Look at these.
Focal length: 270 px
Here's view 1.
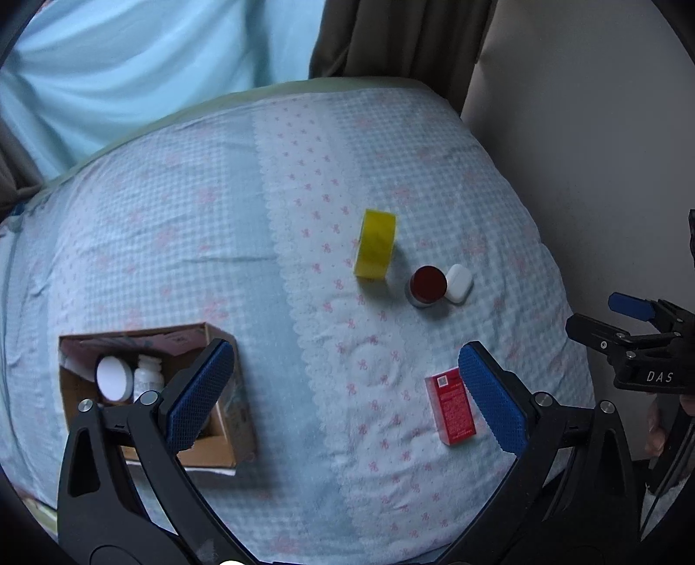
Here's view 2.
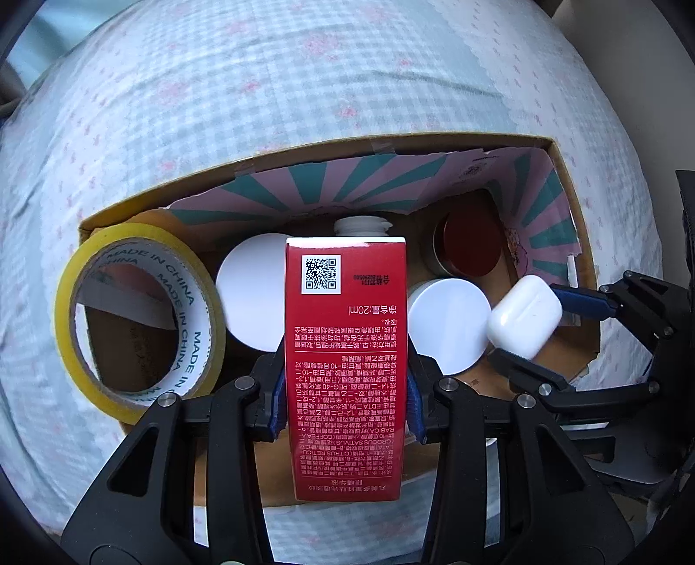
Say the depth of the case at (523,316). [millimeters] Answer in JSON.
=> {"answer_mm": 129}
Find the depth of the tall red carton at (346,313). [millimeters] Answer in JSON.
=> {"answer_mm": 83}
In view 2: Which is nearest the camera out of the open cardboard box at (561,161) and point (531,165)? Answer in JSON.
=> {"answer": "open cardboard box at (561,161)"}
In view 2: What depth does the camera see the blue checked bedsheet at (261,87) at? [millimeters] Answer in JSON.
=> {"answer_mm": 201}
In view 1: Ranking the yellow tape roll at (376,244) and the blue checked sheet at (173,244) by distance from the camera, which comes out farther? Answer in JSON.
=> {"answer": "blue checked sheet"}
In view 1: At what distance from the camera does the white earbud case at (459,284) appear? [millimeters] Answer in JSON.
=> {"answer_mm": 383}
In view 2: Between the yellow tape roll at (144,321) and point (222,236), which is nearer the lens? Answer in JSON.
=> {"answer": "yellow tape roll at (144,321)"}
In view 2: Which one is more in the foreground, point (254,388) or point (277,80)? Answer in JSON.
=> {"answer": "point (254,388)"}
